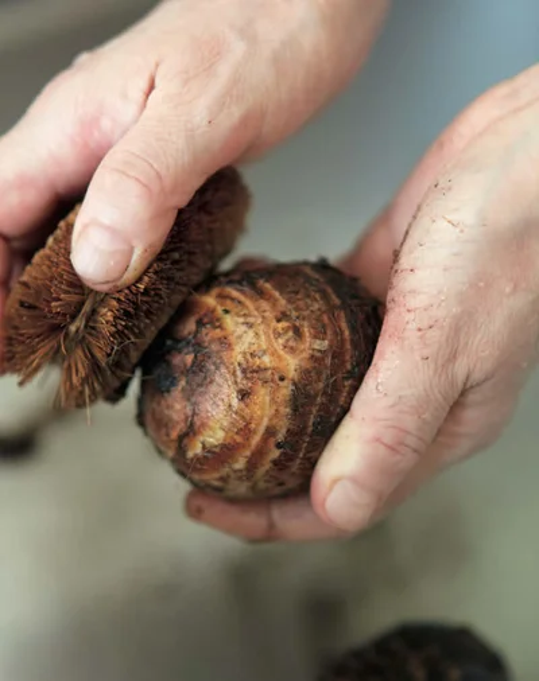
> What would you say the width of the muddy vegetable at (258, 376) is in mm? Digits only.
75
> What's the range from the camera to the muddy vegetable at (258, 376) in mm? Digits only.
343
